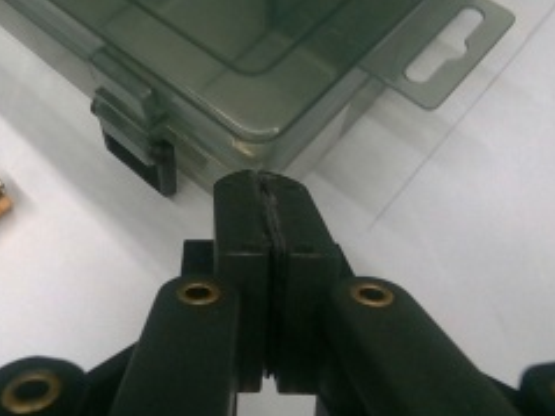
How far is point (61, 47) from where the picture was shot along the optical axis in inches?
5.75

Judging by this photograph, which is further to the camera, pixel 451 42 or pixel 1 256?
pixel 451 42

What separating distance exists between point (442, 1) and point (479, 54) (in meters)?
0.017

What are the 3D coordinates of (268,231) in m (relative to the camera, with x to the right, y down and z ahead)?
(-0.002, 0.004, 0.083)

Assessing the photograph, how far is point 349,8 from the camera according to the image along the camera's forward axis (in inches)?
4.97

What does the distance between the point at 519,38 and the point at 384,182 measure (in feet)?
0.258

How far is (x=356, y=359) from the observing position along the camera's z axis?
0.207 feet

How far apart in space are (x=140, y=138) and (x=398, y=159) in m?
0.080

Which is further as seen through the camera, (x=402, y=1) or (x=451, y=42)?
(x=451, y=42)

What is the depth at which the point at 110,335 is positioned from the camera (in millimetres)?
132

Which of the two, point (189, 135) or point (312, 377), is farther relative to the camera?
point (189, 135)

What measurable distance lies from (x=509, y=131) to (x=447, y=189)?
0.031 meters

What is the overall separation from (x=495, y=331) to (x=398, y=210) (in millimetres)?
41

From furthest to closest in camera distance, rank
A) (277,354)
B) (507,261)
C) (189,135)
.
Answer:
(507,261) → (189,135) → (277,354)

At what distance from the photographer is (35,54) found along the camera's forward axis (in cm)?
17.0

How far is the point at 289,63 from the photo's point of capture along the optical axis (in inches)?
4.61

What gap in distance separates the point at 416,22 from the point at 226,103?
0.185ft

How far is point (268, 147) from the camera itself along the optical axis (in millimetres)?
112

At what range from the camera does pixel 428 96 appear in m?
0.130

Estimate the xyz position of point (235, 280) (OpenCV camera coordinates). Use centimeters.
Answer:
(-0.7, 1.1, 7.7)

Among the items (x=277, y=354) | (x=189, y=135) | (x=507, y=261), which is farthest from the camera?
(x=507, y=261)

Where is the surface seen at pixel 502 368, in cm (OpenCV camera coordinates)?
(5.7, 4.1, 13.6)

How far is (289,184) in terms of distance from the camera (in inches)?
4.21
